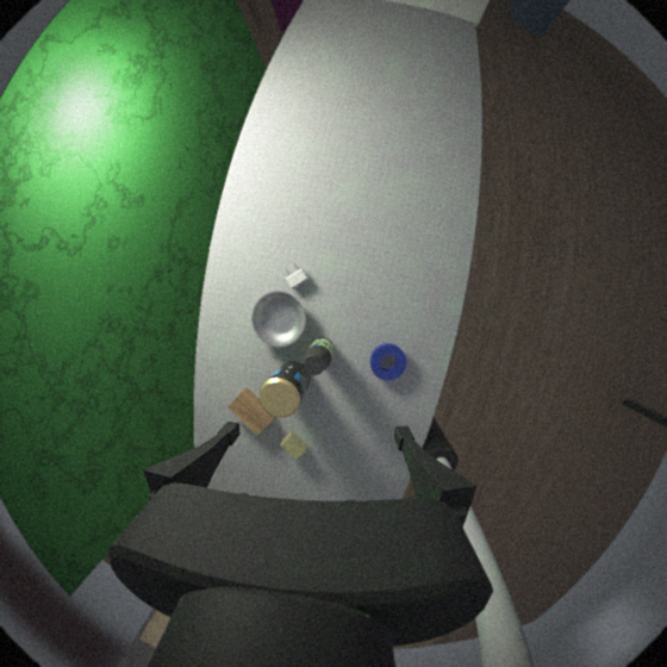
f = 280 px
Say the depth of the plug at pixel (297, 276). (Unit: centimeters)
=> It's 48.3 centimeters away.
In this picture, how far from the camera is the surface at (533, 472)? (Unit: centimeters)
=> Roughly 147.1 centimeters.
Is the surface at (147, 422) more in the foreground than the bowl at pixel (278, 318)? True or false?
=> False.
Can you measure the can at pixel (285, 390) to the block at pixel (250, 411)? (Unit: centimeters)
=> About 16.0 centimeters, straight-line.
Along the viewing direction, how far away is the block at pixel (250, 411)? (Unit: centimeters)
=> It's roughly 51.6 centimeters from the lens.
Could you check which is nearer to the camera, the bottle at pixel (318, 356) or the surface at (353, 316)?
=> That's the bottle at pixel (318, 356).
